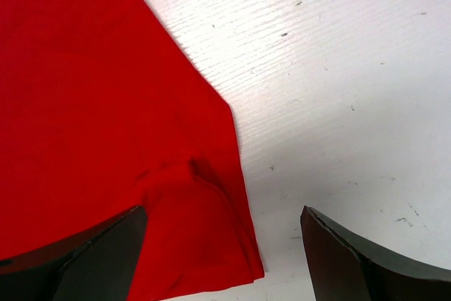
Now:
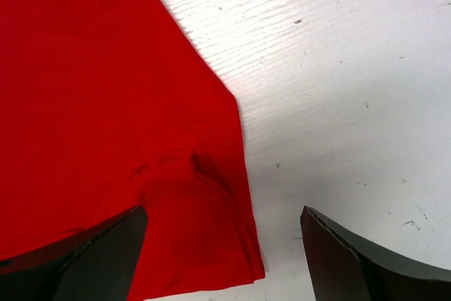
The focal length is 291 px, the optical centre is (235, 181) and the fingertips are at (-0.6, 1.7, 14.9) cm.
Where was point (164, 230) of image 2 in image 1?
[166, 233]
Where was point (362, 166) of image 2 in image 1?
[352, 166]
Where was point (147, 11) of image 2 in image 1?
[146, 31]
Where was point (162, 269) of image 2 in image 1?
[165, 271]
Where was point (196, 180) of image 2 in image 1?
[195, 184]
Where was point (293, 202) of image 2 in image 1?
[288, 202]
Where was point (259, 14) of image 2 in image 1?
[248, 29]
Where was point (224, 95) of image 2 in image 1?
[219, 104]
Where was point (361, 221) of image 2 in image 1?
[354, 219]
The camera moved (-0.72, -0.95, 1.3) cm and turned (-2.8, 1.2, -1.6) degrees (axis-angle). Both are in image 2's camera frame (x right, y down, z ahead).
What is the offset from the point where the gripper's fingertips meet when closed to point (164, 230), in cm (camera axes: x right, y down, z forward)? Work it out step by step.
In image 1: (166, 233)
Lens distortion: small
Without the rotation = (166, 233) rotated by (2.8, -1.2, 1.6) degrees = (159, 217)
Shift in y = 217 - 230 = -13 px
Pixels from centre = 217 - 181 = 36 px
Depth = (focal length * move down - pixels from centre * move ahead) / shift = (291 * (-0.95) - 36 * 1.3) / (-13) = (-276.45 - 46.8) / (-13) = -323.25 / (-13) = 24.9 cm
Right of the camera = (x - centre x) * depth / focal length = (164 - 235) * 24.9 / 291 = -6.1 cm
Down from the camera = (y - centre y) * depth / focal length = (230 - 181) * 24.9 / 291 = 4.2 cm
Offset = (right, down, depth) - fingertips = (-6.1, 4.2, 24.9) - (-0.6, 1.7, 14.9) = (-5.5, 2.5, 10.0) cm
Between the fingers? no
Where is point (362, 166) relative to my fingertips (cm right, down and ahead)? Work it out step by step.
In image 1: (352, 166)
Lens distortion: small
Without the rotation = (352, 166) rotated by (2.8, -1.2, 1.6) degrees = (346, 155)
Shift in x = 346 - 362 = -16 px
Pixels from centre = 346 - 235 = 111 px
Depth = (focal length * move right - pixels from centre * move ahead) / shift = (291 * (-0.72) - 111 * 1.3) / (-16) = (-209.52 - 144.3) / (-16) = -353.82 / (-16) = 22.1 cm
Right of the camera ~ 9.8 cm
Down from the camera ~ -1.2 cm
Offset = (right, down, depth) - fingertips = (9.8, -1.2, 22.1) - (-0.6, 1.7, 14.9) = (10.4, -2.9, 7.2) cm
Between the fingers? no
